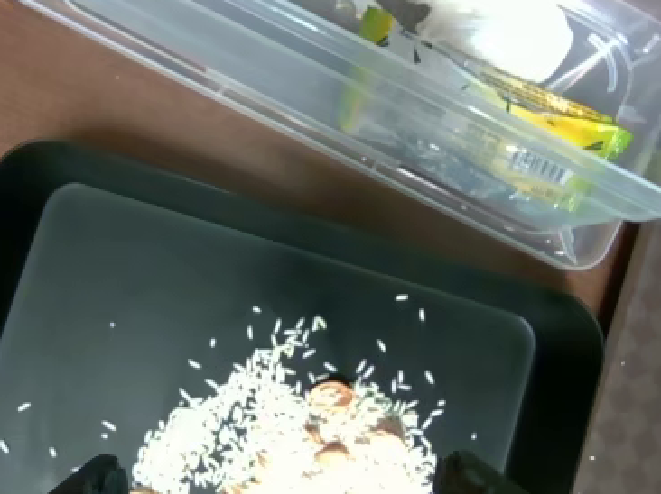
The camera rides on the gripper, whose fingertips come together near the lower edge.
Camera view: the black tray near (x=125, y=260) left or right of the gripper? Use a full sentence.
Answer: To reach the black tray near (x=125, y=260), the hand has to go left.
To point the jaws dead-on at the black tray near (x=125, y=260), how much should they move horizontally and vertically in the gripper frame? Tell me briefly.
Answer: Go 72 mm to the left and 44 mm down.
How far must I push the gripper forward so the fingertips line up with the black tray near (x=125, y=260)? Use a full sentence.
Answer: The remaining forward travel before the fingers are even with the black tray near (x=125, y=260) is 183 mm.
